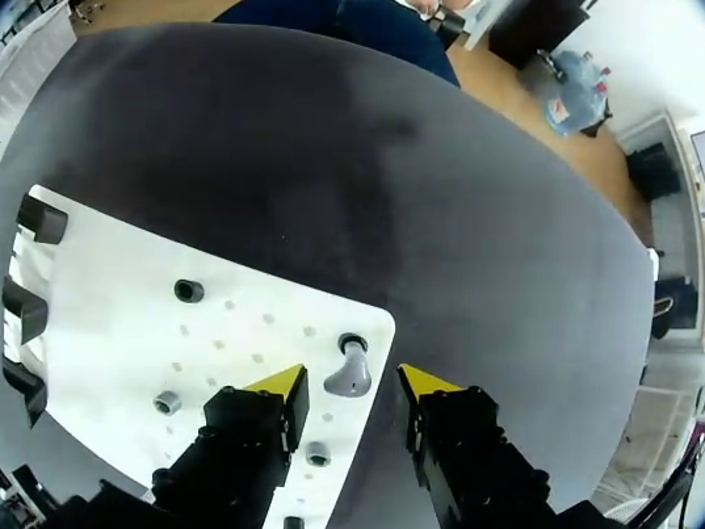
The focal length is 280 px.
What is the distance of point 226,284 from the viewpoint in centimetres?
12.3

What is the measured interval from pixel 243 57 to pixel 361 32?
1.627ft

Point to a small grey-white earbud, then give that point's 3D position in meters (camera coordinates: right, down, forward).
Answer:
(348, 378), at (-0.002, 0.043, 0.099)

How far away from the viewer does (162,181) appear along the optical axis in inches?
5.05

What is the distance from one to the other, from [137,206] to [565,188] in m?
0.314

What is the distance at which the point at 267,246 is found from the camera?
0.135 m

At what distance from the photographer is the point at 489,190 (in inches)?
6.41

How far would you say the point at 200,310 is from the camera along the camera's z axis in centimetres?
11.9

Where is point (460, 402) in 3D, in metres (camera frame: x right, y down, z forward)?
(0.040, 0.051, 0.089)

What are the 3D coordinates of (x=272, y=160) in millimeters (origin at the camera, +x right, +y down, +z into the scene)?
(-44, -57, 141)

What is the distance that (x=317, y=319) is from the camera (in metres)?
0.128

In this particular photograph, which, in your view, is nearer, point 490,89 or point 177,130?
point 177,130

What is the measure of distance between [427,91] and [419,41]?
478 millimetres

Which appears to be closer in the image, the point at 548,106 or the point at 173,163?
the point at 173,163

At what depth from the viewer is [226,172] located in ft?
0.445

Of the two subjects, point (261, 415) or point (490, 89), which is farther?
point (490, 89)

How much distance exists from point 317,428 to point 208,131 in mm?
176

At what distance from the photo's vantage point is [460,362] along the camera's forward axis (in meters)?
0.144
